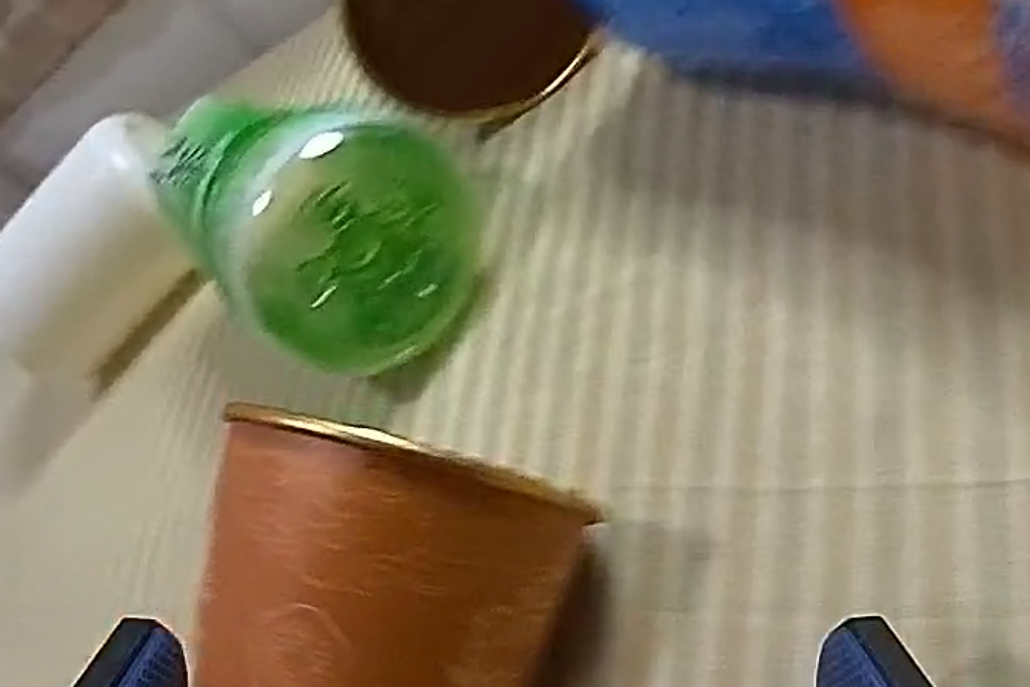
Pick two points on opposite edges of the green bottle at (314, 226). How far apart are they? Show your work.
Physical size ~ 5.7 cm
Opposite edges: (262, 332), (371, 114)
Apparent size = sqrt((371 - 262)**2 + (332 - 114)**2) = 244 px
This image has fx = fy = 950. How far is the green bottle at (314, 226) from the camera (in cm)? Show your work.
Distance = focal length * physical size / apparent size = 950 * 5.7 / 244 = 22.2 cm
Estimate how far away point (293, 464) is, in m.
0.143
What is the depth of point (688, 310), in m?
0.198
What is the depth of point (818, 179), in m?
0.192
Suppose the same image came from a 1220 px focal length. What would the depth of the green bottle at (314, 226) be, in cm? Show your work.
Distance = focal length * physical size / apparent size = 1220 * 5.7 / 244 = 28.5 cm
